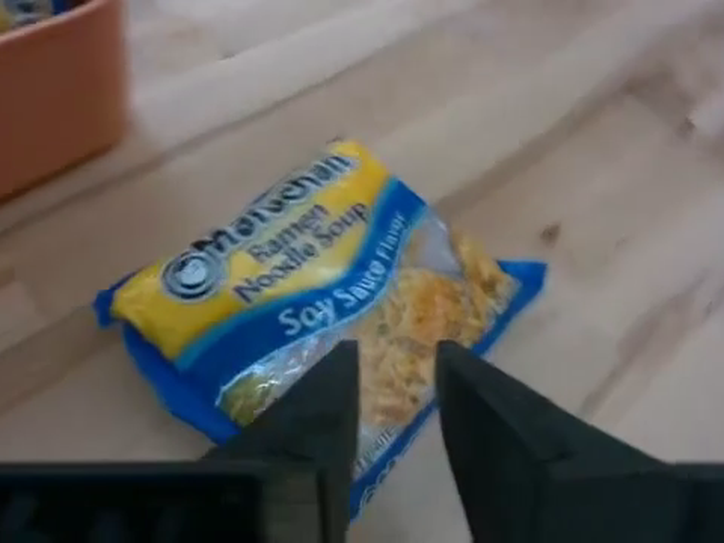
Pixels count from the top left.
In this image, which is closer: the point at column 273, row 432 or the point at column 101, row 264? the point at column 273, row 432
What is the direct line distance between the point at column 563, row 98 and the point at column 608, row 181? (in mm) 63 mm
depth of the point at column 608, row 181
(in mm) 284 mm
Depth of the point at column 563, row 98 from the viewer? (in mm) 306 mm
I'd like to know which is nearer the camera: the point at column 721, row 395 or the point at column 521, row 391. the point at column 521, row 391
Can you tell how far the point at column 420, row 498 is from the camera? (in mm) 188 mm
